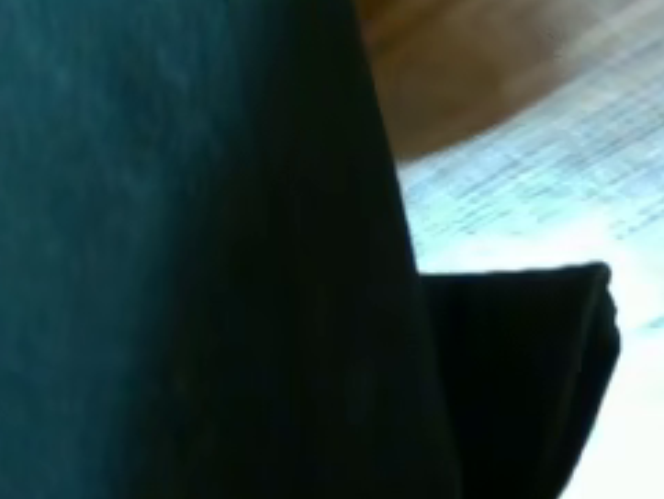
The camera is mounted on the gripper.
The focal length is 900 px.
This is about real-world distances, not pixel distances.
The vector from the spot at (458,235) to the spot at (136,23) has a length of 2.8 in.
Seen from the camera, the spot at (136,23) lies at a depth of 6.2 in.
The spot at (469,227) is at a depth of 6.9 in.
The camera depth at the spot at (458,235) is 6.9 in.
Seen from the camera, the spot at (216,23) lies at a depth of 6.2 in.
